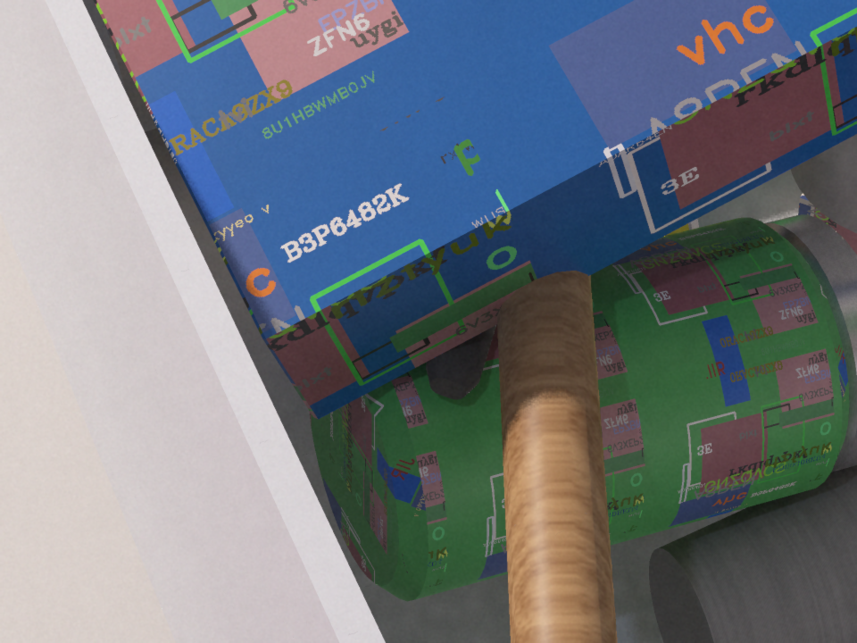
Query: Say the depth of the jar @ (678, 406). No need to be exact. Say it as you would aloud.
Result: seven hundred eighty millimetres
Query: In terms of distance from the camera, does the spot at (593, 506) exceed the spot at (687, 554)? Return a boolean.
Result: false
Query: How far away does the spot at (439, 119) sit from the point where this was shot? No need to be exact. Say it as you would aloud.
Result: seven hundred nineteen millimetres
Query: Given 350 millimetres, is the spot at (401, 297) nearer the camera than that? Return a boolean.
Result: false
Query: I need to know: is the spot at (249, 135) over 1000 millimetres from the camera? Return a boolean.
Result: false
Query: Could you check if the spot at (129, 304) is closer to the camera than 330 millimetres? Return a boolean.
Result: false
